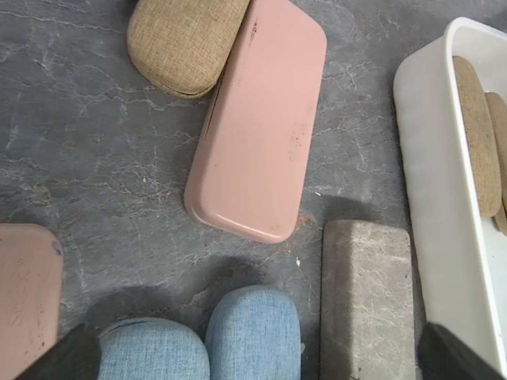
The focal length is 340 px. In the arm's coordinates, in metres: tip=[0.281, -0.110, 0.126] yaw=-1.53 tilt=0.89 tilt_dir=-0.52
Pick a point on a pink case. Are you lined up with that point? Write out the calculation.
Pink case: pixel (245, 182)
Where the gripper would land if lowered vertically: (144, 286)
Offset right in the picture ≈ 0.047 m
Offset up in the picture ≈ 0.054 m
Picture right, in the arm's axes = (cos(yaw), sin(yaw)) = (cos(-1.53), sin(-1.53)) = (0.041, -0.999)
Picture up, in the arm's axes = (-sin(yaw), cos(yaw)) = (0.999, 0.041)
Move = offset right × picture right + offset up × picture up = 0.047 × (0.041, -0.999) + 0.054 × (0.999, 0.041) = (0.056, -0.045) m
New position = tip + move = (0.281, -0.110) + (0.056, -0.045) = (0.337, -0.155) m
Distance to move = √(0.056² + (-0.045)²) = 0.072 m
Lined up (within 0.02 m)? 0.072 ≥ 0.02, so no
